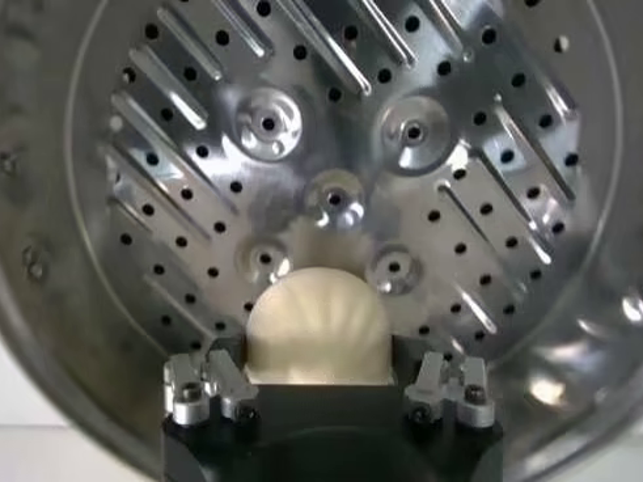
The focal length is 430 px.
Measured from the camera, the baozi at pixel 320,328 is 8.7 inches away.
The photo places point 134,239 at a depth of 9.2 inches.
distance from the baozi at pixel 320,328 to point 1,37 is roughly 7.1 inches
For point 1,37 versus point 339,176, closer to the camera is point 1,37.
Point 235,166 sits 8.7 inches from the camera.
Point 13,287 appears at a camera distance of 7.0 inches.
